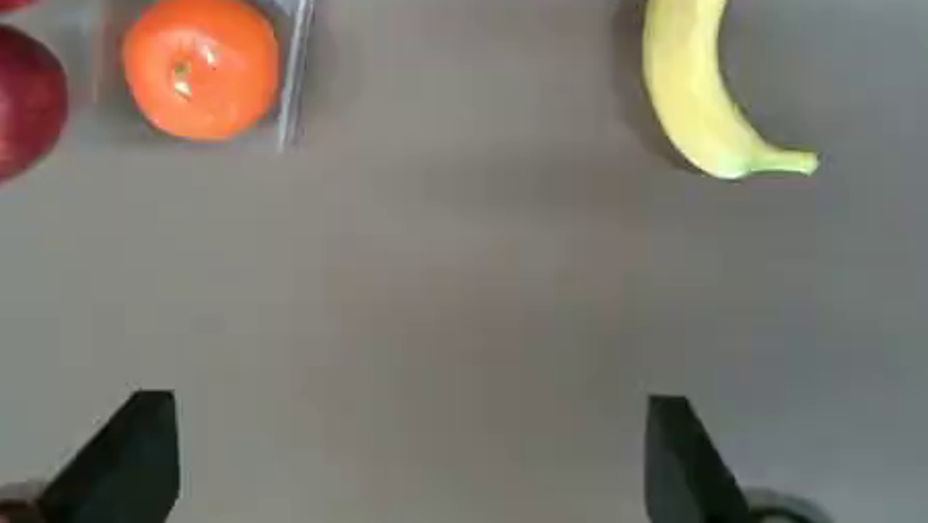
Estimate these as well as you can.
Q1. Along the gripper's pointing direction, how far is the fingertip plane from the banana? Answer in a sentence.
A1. The remaining forward travel before the fingers are even with the banana is 12.1 inches.

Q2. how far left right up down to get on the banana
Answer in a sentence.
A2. Pointing the fingers straight at the banana calls for a shift of 5.6 inches to the right and 1.0 inches up.

